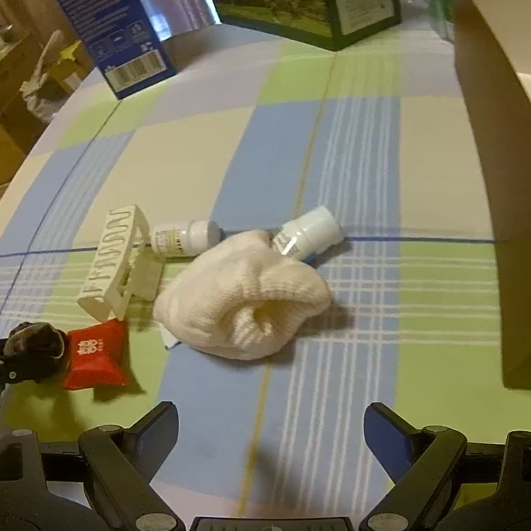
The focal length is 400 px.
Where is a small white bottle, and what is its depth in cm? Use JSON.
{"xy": [173, 240], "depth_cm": 28.3}
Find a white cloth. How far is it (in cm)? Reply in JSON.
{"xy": [241, 298], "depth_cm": 20.0}
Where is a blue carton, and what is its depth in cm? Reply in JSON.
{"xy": [94, 11], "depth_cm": 34.2}
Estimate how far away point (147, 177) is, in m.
0.359
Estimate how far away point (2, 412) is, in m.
0.277
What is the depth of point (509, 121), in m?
0.168
